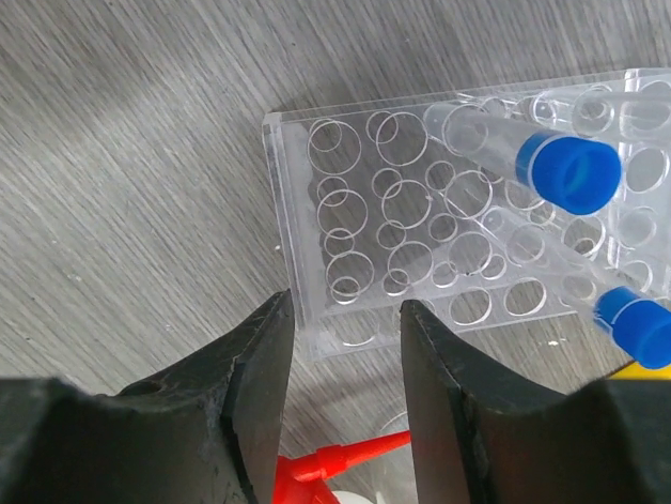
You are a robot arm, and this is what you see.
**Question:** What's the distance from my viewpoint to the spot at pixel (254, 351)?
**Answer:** Roughly 9.5 centimetres.

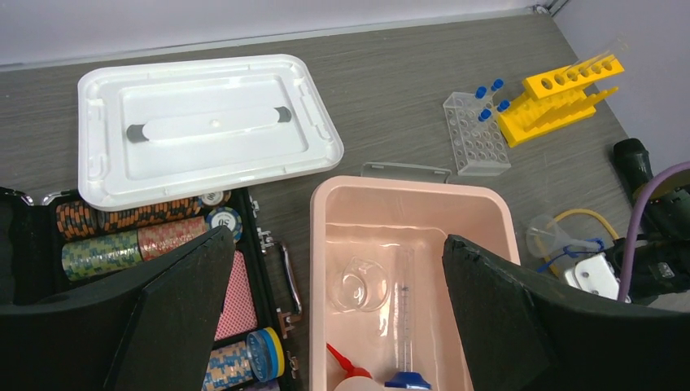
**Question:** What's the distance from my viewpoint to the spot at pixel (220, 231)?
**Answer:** Roughly 13.9 centimetres.

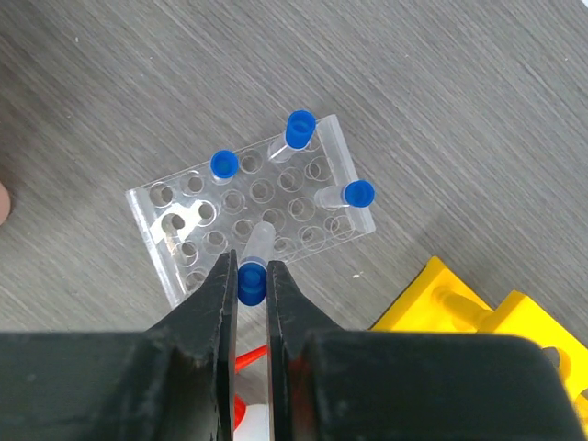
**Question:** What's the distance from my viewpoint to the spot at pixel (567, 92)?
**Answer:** Roughly 29.5 centimetres.

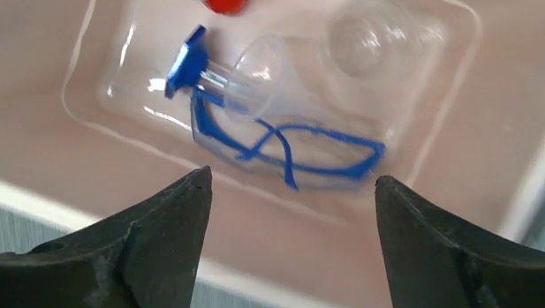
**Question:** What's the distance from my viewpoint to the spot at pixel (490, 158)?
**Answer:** Roughly 20.3 centimetres.

